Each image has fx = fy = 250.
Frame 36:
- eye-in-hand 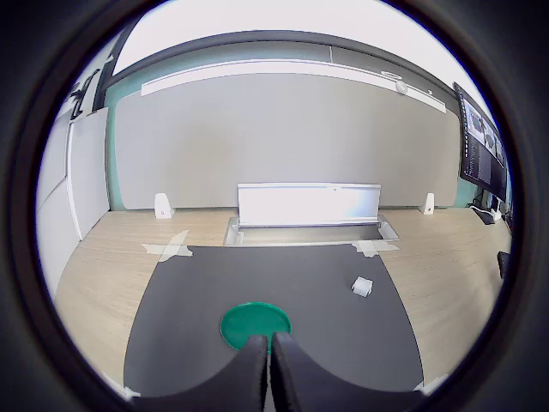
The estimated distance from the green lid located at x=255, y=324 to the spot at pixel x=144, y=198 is 41.8 cm.
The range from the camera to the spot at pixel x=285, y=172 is 49.1 cm.
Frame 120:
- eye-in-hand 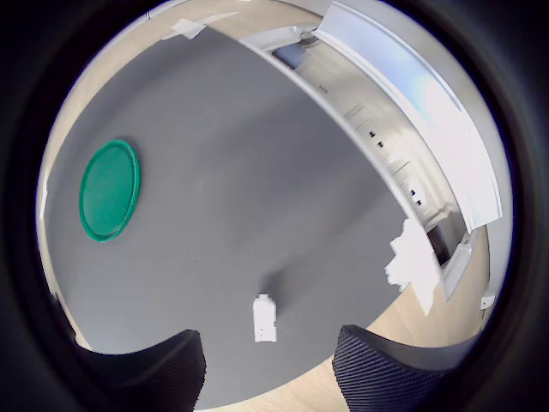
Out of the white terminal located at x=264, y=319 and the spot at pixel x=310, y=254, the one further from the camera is the spot at pixel x=310, y=254.
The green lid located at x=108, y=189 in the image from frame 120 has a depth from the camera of 14.3 cm.
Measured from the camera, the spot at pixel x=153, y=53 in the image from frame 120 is 16.6 cm away.
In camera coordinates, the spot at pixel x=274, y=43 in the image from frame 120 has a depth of 18.8 cm.
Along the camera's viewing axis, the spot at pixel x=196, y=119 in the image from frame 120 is 15.8 cm out.
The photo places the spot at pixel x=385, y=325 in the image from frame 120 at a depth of 15.0 cm.
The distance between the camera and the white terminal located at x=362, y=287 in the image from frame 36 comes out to 30.8 cm.
